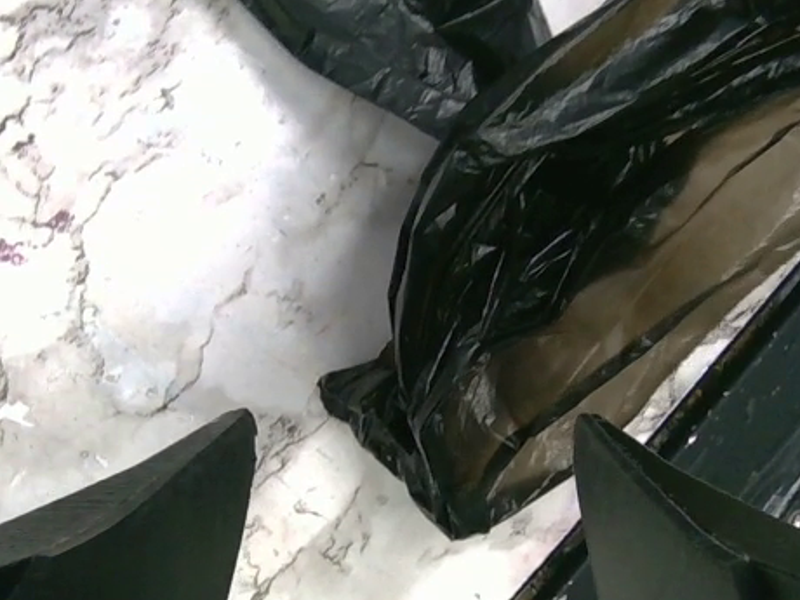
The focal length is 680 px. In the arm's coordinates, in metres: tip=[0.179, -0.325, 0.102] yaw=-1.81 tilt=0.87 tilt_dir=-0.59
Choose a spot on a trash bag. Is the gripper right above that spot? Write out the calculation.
Trash bag: pixel (656, 159)
Spot straight below the gripper: (329, 383)
Offset right in the image ≈ 0.064 m
Offset up in the image ≈ 0.062 m
Image right, in the arm's axes = (cos(yaw), sin(yaw)) = (cos(-1.81), sin(-1.81)) = (-0.237, -0.972)
Image up, in the arm's axes = (-sin(yaw), cos(yaw)) = (0.972, -0.237)
Move = offset right · image right + offset up · image up = 0.064 · (-0.237, -0.972) + 0.062 · (0.972, -0.237) = (0.045, -0.077) m
Goal = tip + move = (0.179, -0.325) + (0.045, -0.077) = (0.224, -0.402) m
Length of the move = √(0.045² + (-0.077)²) = 0.089 m
Lined up (within 0.02 m)? 0.089 ≥ 0.02, so no
